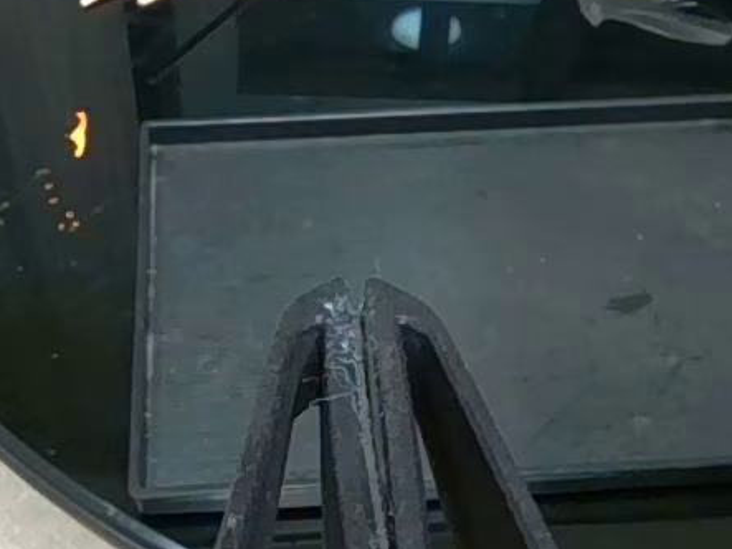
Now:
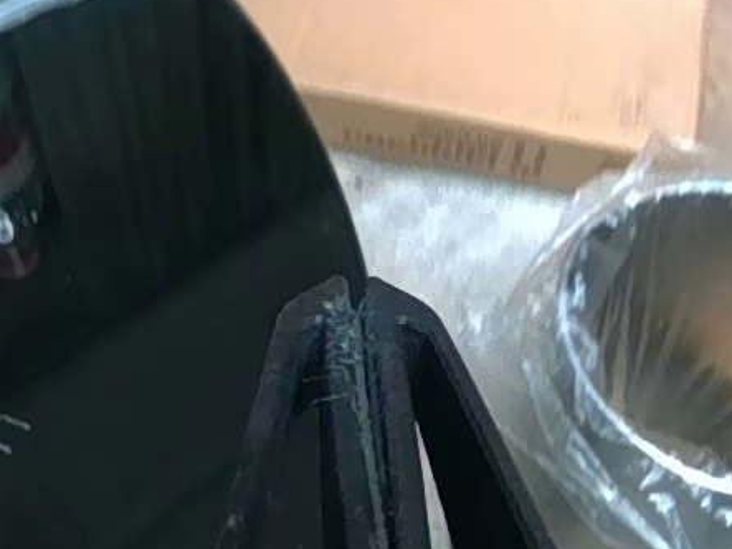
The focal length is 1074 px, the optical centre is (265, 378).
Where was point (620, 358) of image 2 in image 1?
out of view
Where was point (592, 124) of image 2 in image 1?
hidden
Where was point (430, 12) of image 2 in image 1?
hidden
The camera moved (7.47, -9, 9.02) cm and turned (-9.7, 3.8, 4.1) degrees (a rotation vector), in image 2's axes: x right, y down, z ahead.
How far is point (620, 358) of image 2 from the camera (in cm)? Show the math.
Same point in image 1: out of view, so can't triangulate
Depth by eye ≈ 73.6 cm
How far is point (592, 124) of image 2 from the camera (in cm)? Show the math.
Same point in image 1: hidden, so can't triangulate
Depth by eye ≈ 101.3 cm
